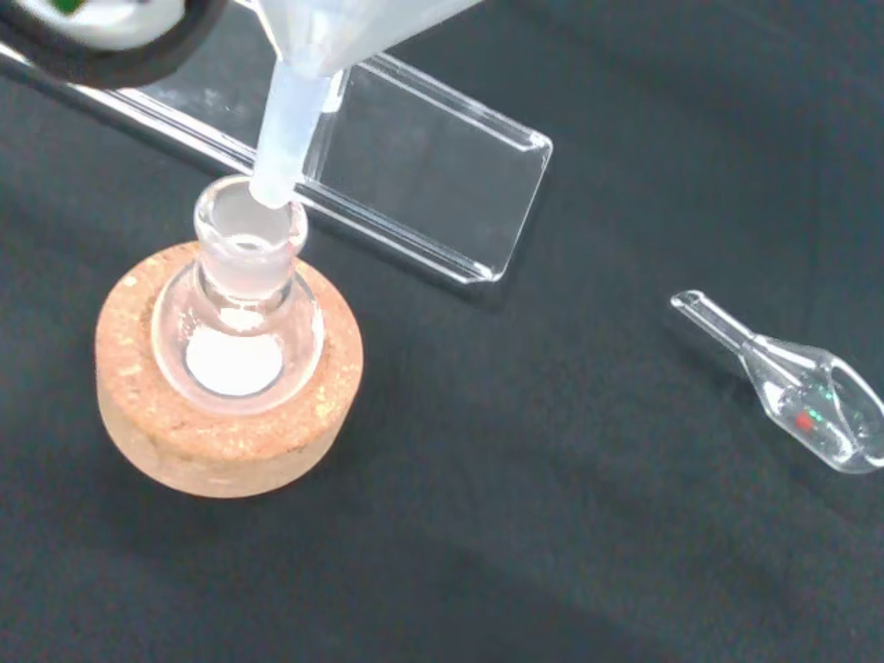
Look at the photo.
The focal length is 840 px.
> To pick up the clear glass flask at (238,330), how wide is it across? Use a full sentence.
The clear glass flask at (238,330) has a width of 4.6 cm.
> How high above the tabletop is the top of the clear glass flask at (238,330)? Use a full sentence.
The top of the clear glass flask at (238,330) is 8.9 cm above the tabletop.
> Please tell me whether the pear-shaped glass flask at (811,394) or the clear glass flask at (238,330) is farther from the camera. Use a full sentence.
Looking at the pear-shaped glass flask at (811,394) and the clear glass flask at (238,330), the one further back is the pear-shaped glass flask.
